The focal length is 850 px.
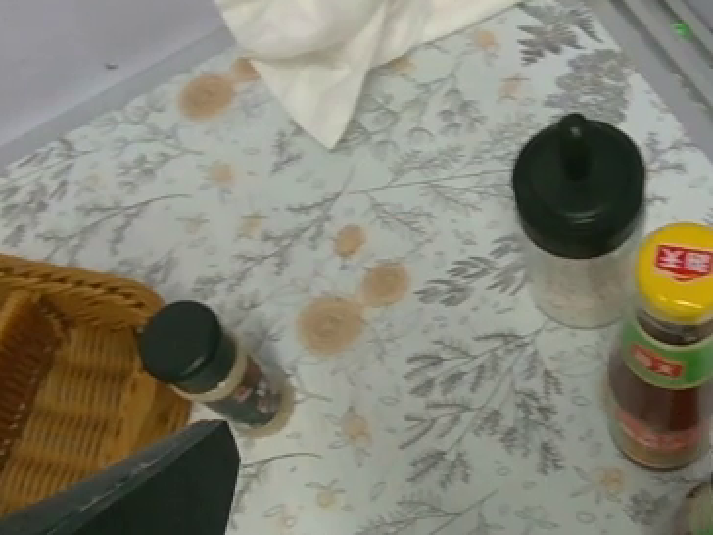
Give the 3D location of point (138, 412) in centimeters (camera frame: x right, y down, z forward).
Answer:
(-11.0, 7.5, 44.7)

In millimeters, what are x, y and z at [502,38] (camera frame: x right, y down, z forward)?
(98, -152, 567)

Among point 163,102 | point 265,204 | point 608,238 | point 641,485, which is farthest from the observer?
point 163,102

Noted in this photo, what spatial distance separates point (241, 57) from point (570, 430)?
35.2cm

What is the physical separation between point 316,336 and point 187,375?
0.120 meters

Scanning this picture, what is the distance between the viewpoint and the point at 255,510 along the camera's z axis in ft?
1.536

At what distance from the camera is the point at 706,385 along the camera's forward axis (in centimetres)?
31.0

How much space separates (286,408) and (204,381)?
0.286ft

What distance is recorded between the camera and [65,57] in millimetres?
630

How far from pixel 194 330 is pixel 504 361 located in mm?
169

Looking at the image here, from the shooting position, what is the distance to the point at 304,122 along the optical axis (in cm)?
57.2

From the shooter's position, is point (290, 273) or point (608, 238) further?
point (290, 273)

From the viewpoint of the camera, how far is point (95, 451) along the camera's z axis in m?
0.502

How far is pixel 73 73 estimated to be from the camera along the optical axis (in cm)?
64.2

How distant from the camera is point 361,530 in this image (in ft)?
1.466

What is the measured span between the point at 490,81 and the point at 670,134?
0.122 metres

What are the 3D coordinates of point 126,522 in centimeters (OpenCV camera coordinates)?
(-2.8, 3.2, 10.8)

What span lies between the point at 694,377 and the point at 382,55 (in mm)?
332

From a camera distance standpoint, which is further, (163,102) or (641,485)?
(163,102)

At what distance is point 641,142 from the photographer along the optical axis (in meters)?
0.503

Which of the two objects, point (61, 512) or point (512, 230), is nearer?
point (61, 512)

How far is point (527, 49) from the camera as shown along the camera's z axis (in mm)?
557

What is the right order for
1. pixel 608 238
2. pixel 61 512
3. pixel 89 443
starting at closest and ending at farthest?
pixel 61 512 → pixel 608 238 → pixel 89 443
